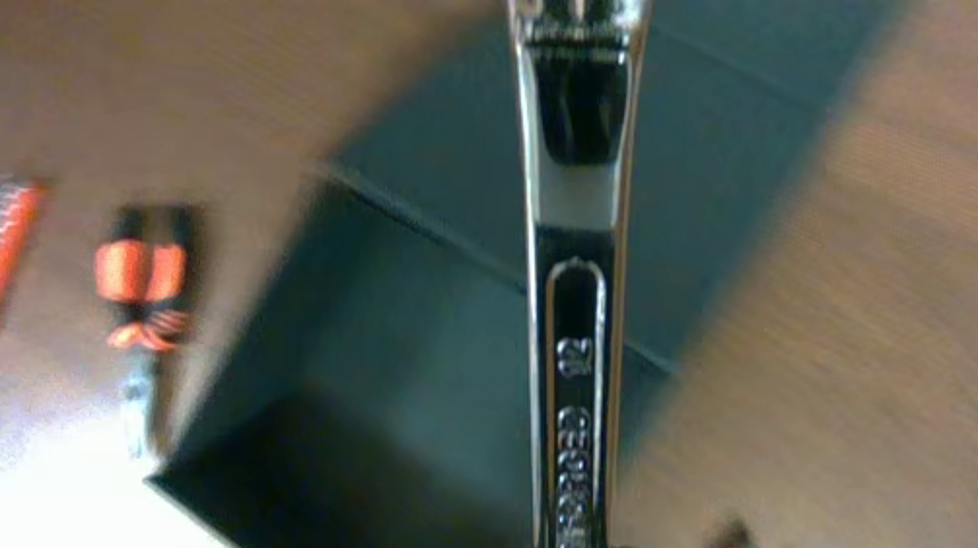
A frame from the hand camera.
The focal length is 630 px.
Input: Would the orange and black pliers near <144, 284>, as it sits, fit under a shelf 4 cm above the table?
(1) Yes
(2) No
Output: (1) Yes
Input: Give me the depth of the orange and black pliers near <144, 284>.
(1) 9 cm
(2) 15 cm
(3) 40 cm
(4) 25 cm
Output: (3) 40 cm
